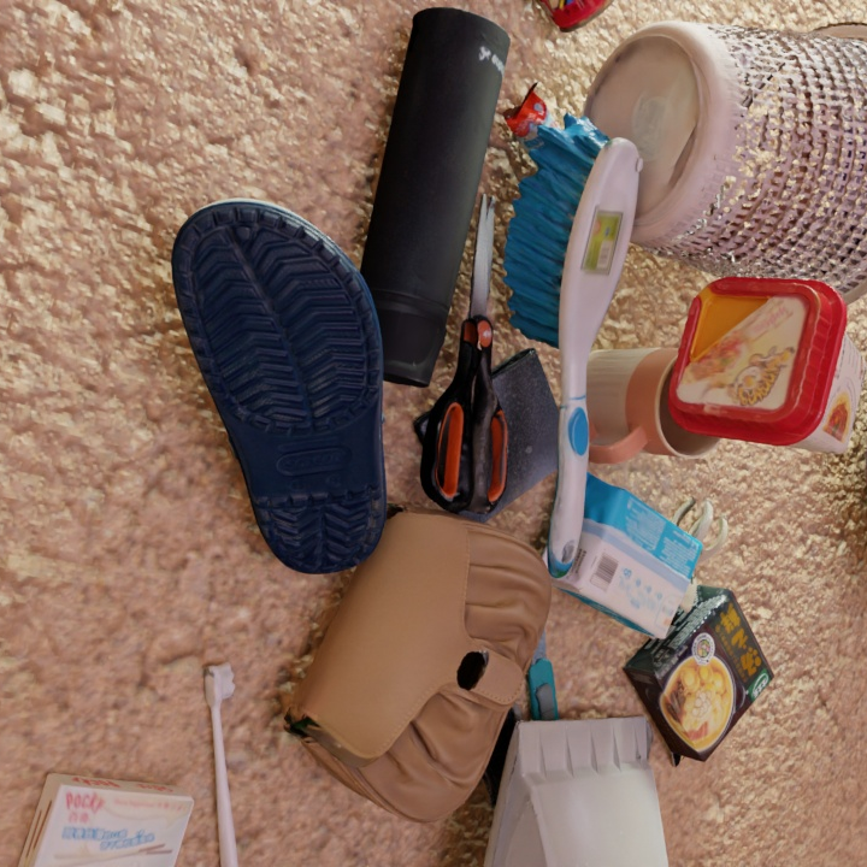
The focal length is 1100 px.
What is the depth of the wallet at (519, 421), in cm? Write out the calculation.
Edge pixels: (422, 463), (547, 379)
Physical size across the line of sight ≈ 11.3 cm
Apparent size = √((547 − 422)² + (463 − 379)²) = 151 px
Depth = focal length × physical size ÷ apparent size = 1100 × 11.3 ÷ 151 = 82.3 cm
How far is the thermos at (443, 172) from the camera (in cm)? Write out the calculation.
Edge pixels: (469, 11), (387, 381)
Physical size across the line of sight ≈ 25.7 cm
Apparent size = √((469 − 387)² + (381 − 11)²) = 379 px
Depth = focal length × physical size ÷ apparent size = 1100 × 25.7 ÷ 379 = 74.6 cm
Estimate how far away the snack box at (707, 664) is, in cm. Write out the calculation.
Edge pixels: (725, 588), (675, 763)
Physical size across the line of sight ≈ 16.0 cm
Apparent size = √((725 − 675)² + (763 − 588)²) = 182 px
Depth = focal length × physical size ÷ apparent size = 1100 × 16.0 ÷ 182 = 96.7 cm
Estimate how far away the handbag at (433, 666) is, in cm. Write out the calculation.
Edge pixels: (490, 525), (363, 797)
Physical size across the line of sight ≈ 20.4 cm
Apparent size = √((490 − 363)² + (797 − 525)²) = 300 px
Depth = focal length × physical size ÷ apparent size = 1100 × 20.4 ÷ 300 = 74.8 cm
